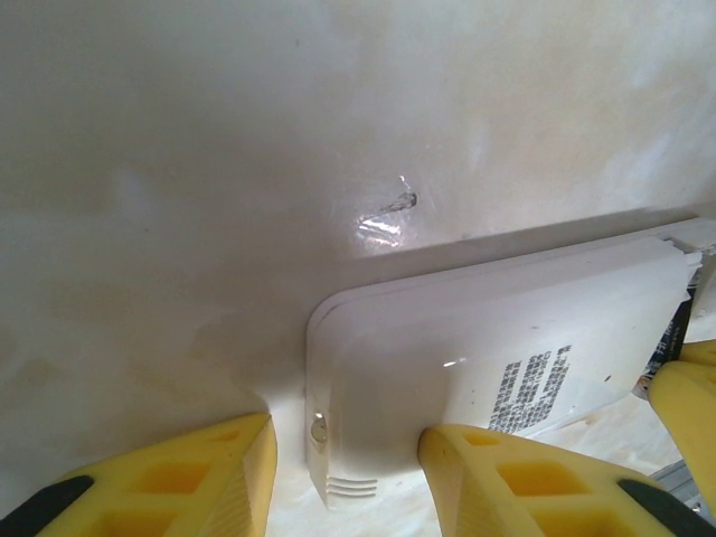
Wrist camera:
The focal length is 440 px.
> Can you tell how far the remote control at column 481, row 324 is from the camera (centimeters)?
about 8.1 cm
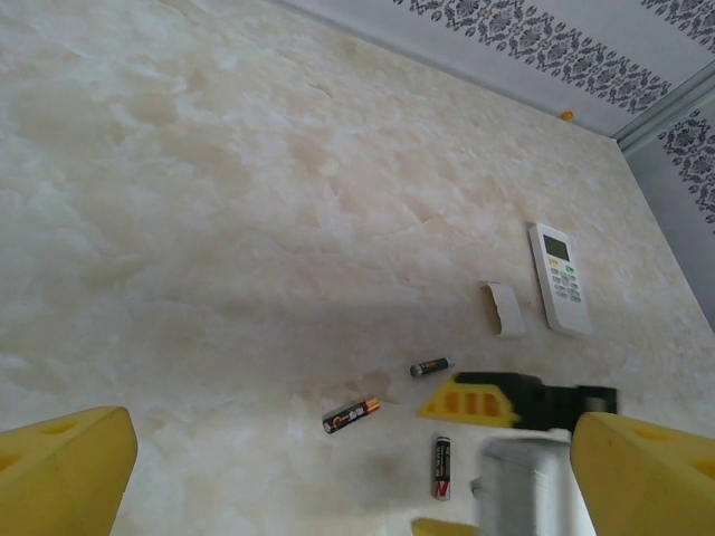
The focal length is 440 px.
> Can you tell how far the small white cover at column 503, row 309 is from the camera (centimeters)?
about 42.6 cm
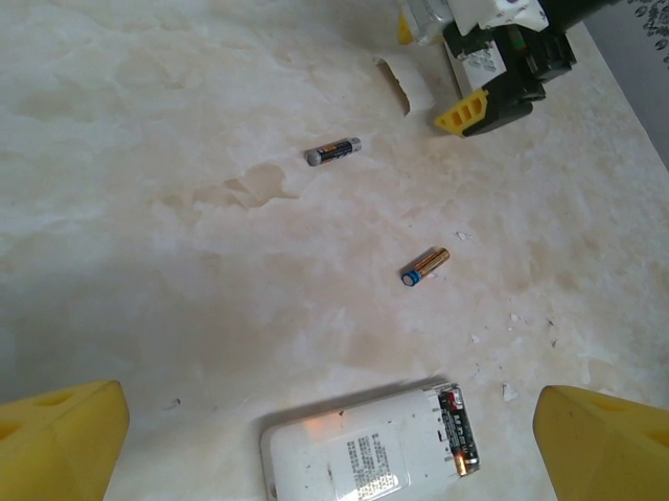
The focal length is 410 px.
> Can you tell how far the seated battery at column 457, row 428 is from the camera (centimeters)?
about 23.4 cm
